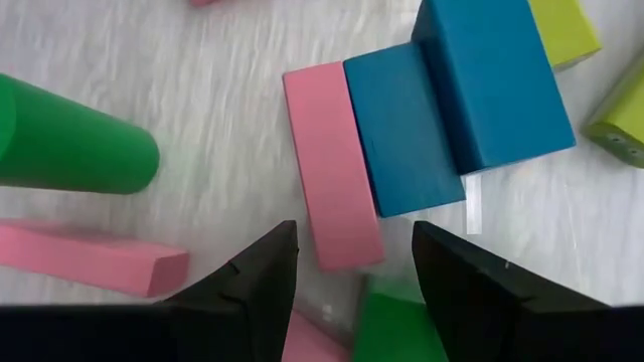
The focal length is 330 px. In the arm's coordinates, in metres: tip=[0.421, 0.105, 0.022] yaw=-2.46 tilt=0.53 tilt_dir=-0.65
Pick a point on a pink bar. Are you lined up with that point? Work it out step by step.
Pink bar: pixel (330, 165)
Spot straight below the gripper: (353, 237)
Gap right in the image ≈ -0.008 m
Gap up in the image ≈ 0.026 m
Image right, in the arm's axes = (cos(yaw), sin(yaw)) = (cos(-2.46), sin(-2.46)) = (-0.777, -0.630)
Image up, in the arm's axes = (-sin(yaw), cos(yaw)) = (0.630, -0.777)
Move = gap right × image right + gap up × image up = -0.008 × (-0.777, -0.630) + 0.026 × (0.630, -0.777) = (0.023, -0.015) m
New position = tip + move = (0.421, 0.105) + (0.023, -0.015) = (0.444, 0.090) m
Length of the move = √(0.023² + (-0.015)²) = 0.027 m
Lined up (within 0.02 m)? 0.027 ≥ 0.02, so no
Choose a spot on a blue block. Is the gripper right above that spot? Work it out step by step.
Blue block: pixel (403, 131)
Spot straight below the gripper: (353, 237)
Gap right in the image ≈ 0.018 m
Gap up in the image ≈ 0.037 m
Image right, in the arm's axes = (cos(yaw), sin(yaw)) = (cos(-2.46), sin(-2.46)) = (-0.777, -0.630)
Image up, in the arm's axes = (-sin(yaw), cos(yaw)) = (0.630, -0.777)
Move = gap right × image right + gap up × image up = 0.018 × (-0.777, -0.630) + 0.037 × (0.630, -0.777) = (0.009, -0.040) m
New position = tip + move = (0.421, 0.105) + (0.009, -0.040) = (0.430, 0.065) m
Length of the move = √(0.009² + (-0.040)²) = 0.041 m
Lined up (within 0.02 m)? 0.041 ≥ 0.02, so no
